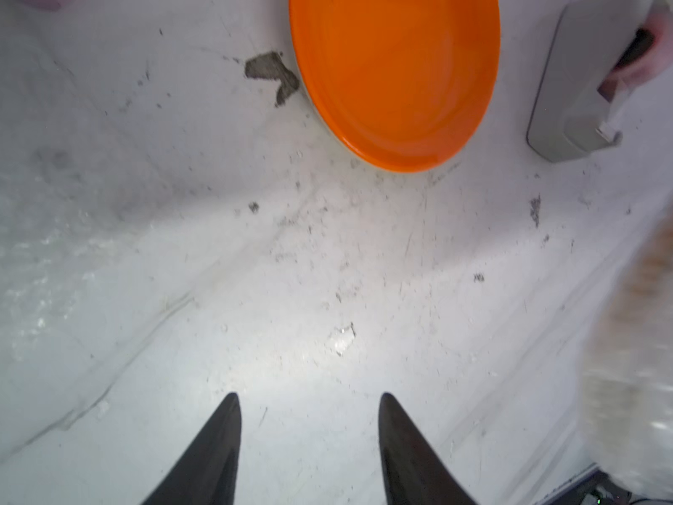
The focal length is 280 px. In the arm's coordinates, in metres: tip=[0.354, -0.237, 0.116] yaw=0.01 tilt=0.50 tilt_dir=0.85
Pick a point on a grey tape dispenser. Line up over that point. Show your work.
Grey tape dispenser: pixel (571, 87)
Going straight down, the gripper lands at: (266, 316)
Error right in the image ≈ 0.243 m
Error up in the image ≈ 0.154 m
Image right, in the arm's axes = (cos(yaw), sin(yaw)) = (cos(0.01), sin(0.01)) = (1.000, 0.010)
Image up, in the arm's axes = (-sin(yaw), cos(yaw)) = (-0.010, 1.000)
Move = error right * image right + error up * image up = 0.243 * (1.000, 0.010) + 0.154 * (-0.010, 1.000) = (0.241, 0.156) m
Target = tip + move = (0.354, -0.237) + (0.241, 0.156) = (0.595, -0.081) m
Distance to move = sqrt(0.241^2 + 0.156^2) = 0.287 m
Lined up before the move (within 0.02 m)? 0.287 >= 0.02, so no
